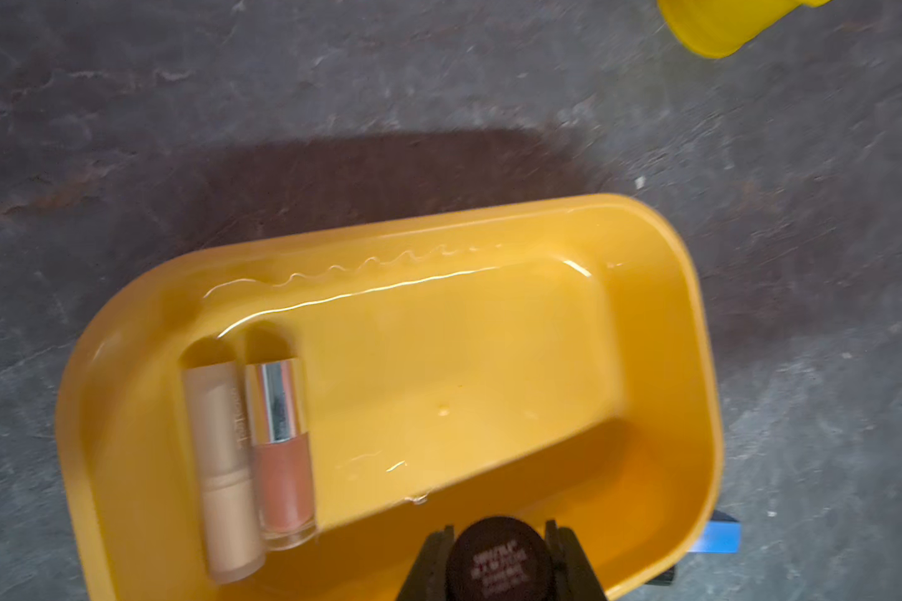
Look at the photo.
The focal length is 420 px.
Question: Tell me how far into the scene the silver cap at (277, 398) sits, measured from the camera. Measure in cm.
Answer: The silver cap at (277, 398) sits about 18 centimetres away.

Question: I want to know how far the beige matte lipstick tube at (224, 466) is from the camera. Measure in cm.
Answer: About 17 centimetres.

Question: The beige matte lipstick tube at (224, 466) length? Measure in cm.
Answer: About 8 centimetres, I think.

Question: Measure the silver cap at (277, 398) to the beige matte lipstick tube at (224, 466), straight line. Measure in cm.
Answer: That's roughly 3 centimetres.

